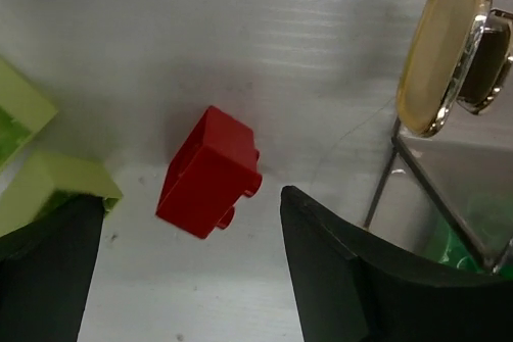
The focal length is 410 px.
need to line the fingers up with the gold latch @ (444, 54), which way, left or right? right
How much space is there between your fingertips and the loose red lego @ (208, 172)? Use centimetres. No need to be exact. 3
